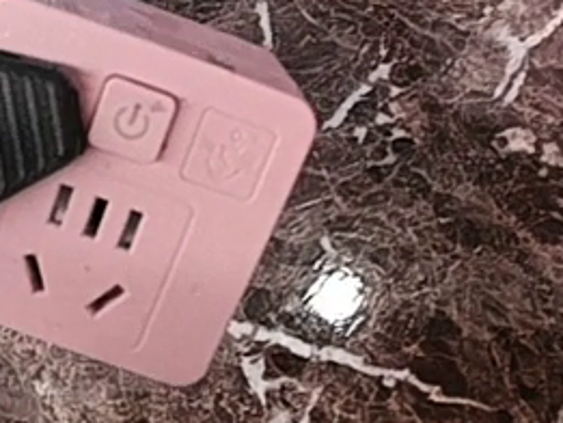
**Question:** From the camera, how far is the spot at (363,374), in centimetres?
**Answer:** 25.6 cm.

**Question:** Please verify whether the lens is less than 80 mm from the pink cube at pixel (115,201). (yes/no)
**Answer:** No.

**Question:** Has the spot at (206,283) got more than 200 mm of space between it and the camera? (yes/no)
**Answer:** No.

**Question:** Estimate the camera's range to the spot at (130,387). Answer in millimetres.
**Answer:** 288 mm.

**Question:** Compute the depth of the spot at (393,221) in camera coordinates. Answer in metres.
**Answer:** 0.277 m.

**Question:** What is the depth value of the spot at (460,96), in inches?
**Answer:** 11.3 in.

